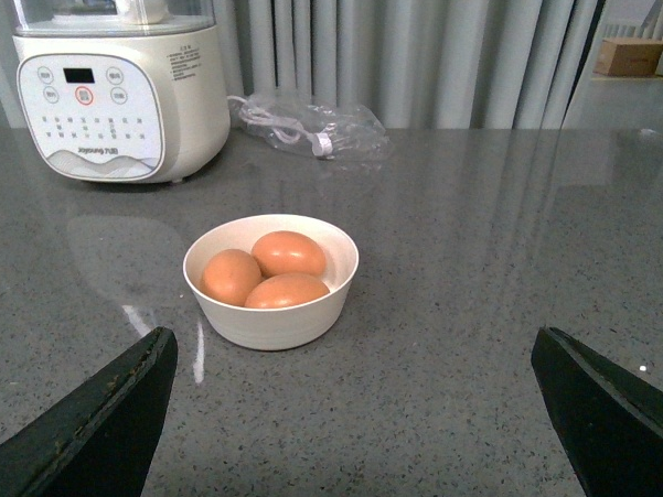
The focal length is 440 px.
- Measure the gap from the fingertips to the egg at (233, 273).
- ~199 mm
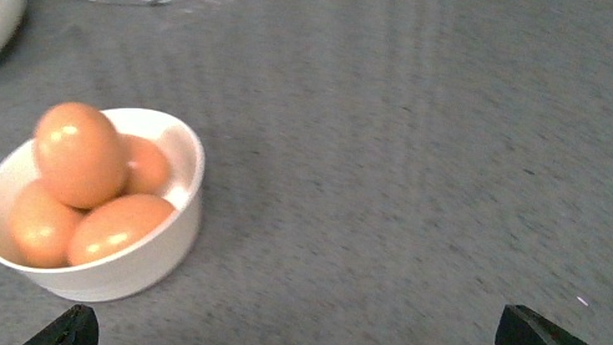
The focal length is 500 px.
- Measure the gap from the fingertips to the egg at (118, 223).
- ~149 mm
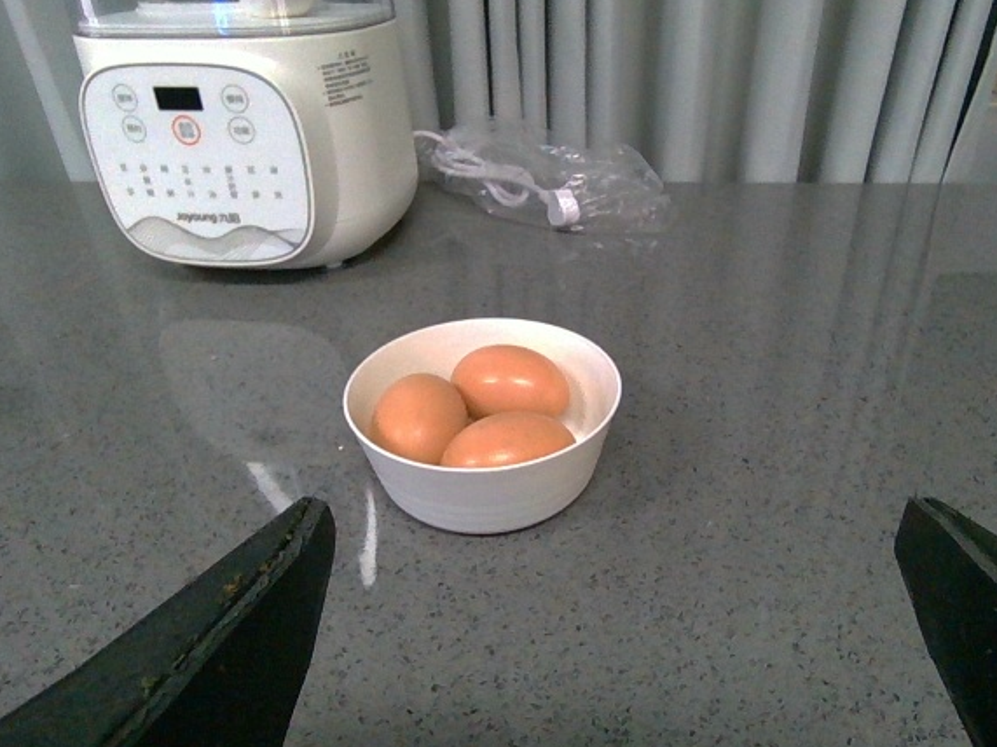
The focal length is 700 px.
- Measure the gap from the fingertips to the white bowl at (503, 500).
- ~168 mm
